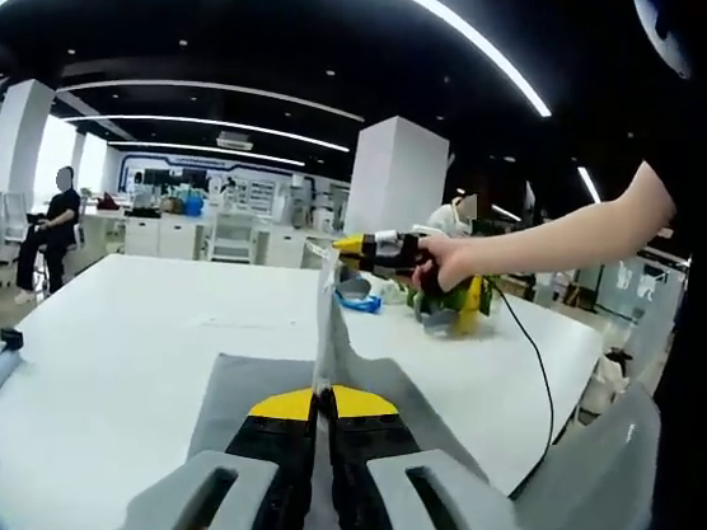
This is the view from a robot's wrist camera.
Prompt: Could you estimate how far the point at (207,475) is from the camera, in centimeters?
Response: 4.4

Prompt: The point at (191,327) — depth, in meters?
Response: 0.498

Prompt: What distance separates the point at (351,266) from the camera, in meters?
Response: 0.420

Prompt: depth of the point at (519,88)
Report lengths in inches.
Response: 65.3

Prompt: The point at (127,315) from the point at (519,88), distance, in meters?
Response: 2.887

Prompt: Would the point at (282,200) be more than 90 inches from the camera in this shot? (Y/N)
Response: Y

